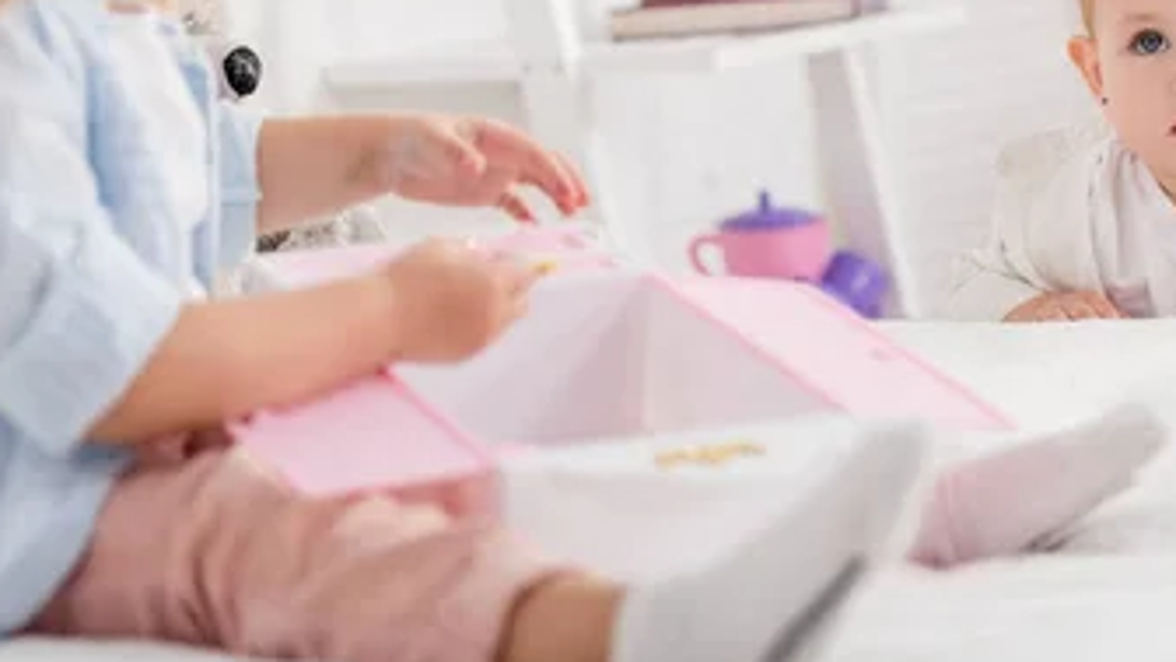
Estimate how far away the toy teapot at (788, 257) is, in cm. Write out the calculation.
Edges: (690, 240), (889, 294)
Physical size ~ 21.8 cm
Size in pixels = sqrt((889 - 690)**2 + (294 - 240)**2) = 206 px
Focal length ~ 2930 px
Distance = focal length * physical size / size in pixels = 2930 * 21.8 / 206 = 310.1 cm
